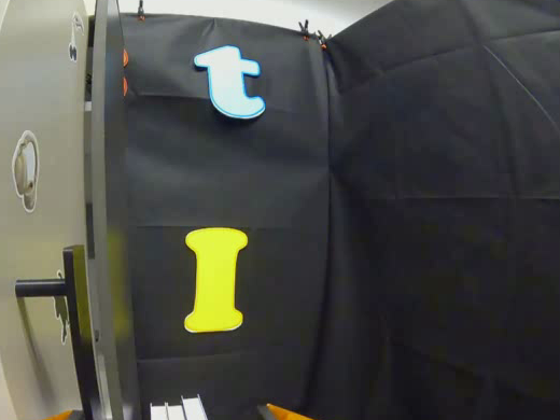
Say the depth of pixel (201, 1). About 100.5 centimeters
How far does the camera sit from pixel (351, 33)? About 101.6 centimeters
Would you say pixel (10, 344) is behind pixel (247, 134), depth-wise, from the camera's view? No
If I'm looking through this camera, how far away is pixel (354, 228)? About 100.3 centimeters
